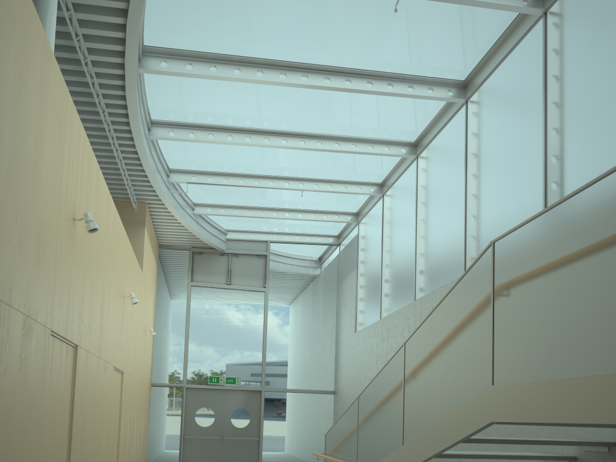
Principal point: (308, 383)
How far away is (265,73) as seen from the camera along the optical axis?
22.0 feet

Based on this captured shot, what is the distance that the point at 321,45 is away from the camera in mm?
6355

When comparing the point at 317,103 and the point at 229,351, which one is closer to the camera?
the point at 317,103

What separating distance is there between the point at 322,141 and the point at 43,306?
625 centimetres

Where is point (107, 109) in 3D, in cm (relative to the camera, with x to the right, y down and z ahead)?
(-266, -364, 677)

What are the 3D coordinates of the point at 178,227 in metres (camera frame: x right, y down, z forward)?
(-2.93, -3.54, 11.59)

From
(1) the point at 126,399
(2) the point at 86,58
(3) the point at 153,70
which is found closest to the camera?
(2) the point at 86,58

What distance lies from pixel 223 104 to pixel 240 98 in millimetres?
313

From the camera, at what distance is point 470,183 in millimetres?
7082

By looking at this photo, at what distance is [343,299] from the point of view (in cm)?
1322

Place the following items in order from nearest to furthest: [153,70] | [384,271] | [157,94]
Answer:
[153,70] < [157,94] < [384,271]

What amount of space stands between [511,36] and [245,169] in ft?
16.8

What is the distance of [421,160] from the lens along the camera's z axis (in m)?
8.77

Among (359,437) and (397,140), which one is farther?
(397,140)

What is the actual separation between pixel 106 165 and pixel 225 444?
704cm

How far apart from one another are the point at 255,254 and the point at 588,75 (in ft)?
31.1

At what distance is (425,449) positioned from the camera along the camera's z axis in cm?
441

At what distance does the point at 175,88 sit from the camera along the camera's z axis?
7.15 m

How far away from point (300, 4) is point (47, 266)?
13.7 ft

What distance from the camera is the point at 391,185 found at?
33.3 feet

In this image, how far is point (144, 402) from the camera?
441 inches

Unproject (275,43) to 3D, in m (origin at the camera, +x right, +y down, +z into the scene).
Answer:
(-0.40, -4.19, 6.29)

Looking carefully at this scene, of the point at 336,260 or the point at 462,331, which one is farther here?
the point at 336,260
